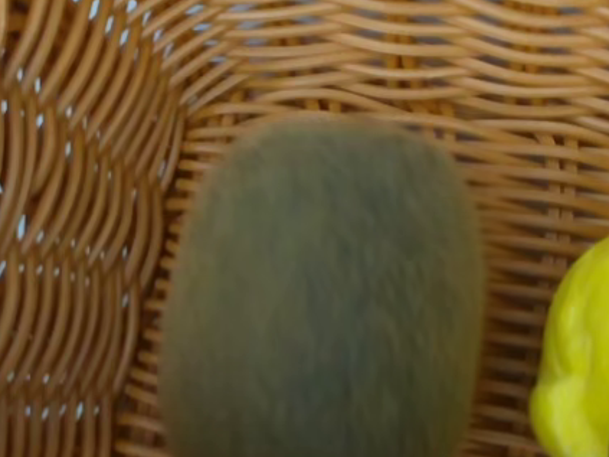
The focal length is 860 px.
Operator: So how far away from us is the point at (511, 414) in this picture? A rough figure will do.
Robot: about 19 cm
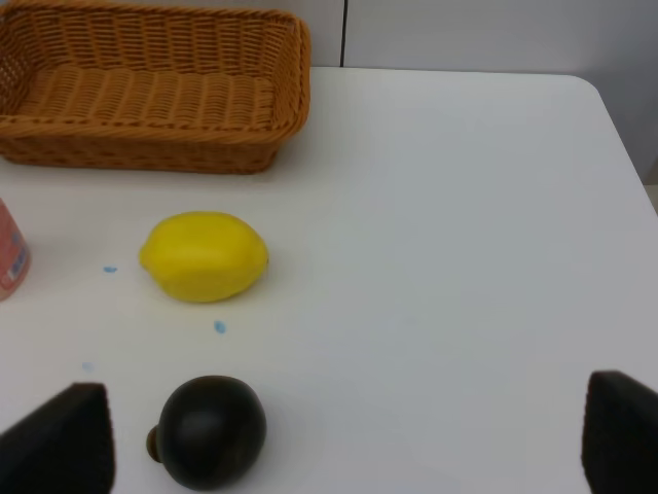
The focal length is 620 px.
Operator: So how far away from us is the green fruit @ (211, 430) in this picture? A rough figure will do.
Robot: about 34 cm
